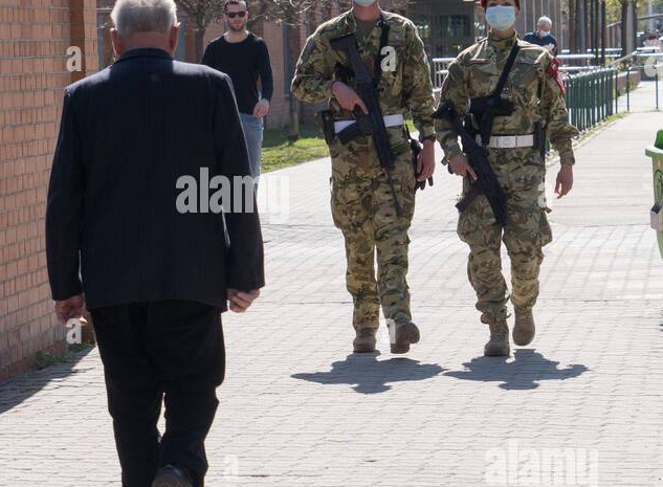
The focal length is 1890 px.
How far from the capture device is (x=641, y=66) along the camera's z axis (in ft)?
205

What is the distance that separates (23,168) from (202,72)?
446 centimetres

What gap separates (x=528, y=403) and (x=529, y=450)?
1.17 metres

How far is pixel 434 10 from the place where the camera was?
63.1 metres

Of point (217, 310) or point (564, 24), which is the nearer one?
point (217, 310)

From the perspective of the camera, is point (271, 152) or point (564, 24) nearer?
point (271, 152)

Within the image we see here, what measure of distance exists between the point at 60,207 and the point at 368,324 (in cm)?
469

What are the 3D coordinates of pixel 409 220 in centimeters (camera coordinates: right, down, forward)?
(43, -13, 1048)

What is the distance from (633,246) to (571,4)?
99.1 ft

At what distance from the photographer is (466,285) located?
45.2 ft

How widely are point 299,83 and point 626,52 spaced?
54001 mm

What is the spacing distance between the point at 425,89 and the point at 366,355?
5.13 ft

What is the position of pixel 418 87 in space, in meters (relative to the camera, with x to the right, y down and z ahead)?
(0.47, -0.85, 10.35)

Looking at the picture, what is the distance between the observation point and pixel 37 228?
1084 cm

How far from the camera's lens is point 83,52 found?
11.5 m

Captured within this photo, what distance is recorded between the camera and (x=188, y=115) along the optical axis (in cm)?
629

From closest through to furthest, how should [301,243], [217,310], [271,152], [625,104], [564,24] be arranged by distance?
1. [217,310]
2. [301,243]
3. [271,152]
4. [625,104]
5. [564,24]

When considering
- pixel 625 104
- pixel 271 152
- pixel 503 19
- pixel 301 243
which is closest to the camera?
pixel 503 19

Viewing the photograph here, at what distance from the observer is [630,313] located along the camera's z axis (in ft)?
39.9

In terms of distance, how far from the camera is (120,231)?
6.23m

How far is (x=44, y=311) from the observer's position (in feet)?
35.7

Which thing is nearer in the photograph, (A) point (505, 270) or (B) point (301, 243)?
(A) point (505, 270)

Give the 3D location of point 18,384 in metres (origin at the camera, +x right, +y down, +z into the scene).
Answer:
(-1.67, 0.75, 9.99)
